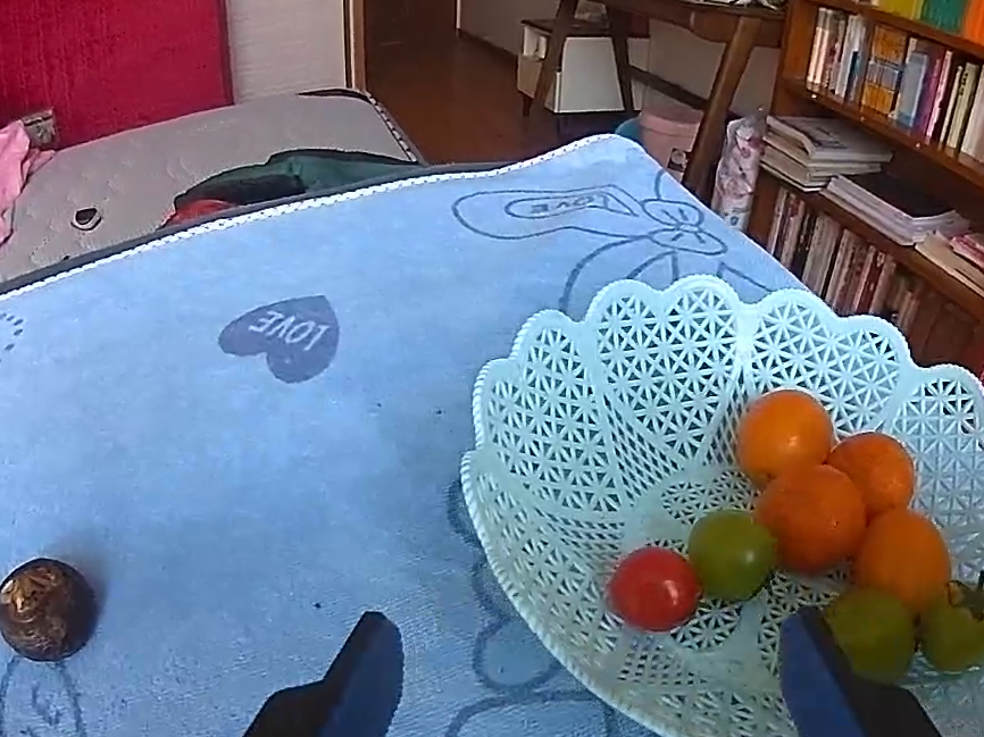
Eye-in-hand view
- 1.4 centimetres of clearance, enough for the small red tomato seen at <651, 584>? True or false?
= False.
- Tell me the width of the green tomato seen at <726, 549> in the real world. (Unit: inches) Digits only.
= 1.1
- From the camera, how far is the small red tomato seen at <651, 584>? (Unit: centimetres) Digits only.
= 21.0
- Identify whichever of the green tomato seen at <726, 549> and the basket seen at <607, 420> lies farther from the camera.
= basket
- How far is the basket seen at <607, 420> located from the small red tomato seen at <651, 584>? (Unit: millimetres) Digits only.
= 79
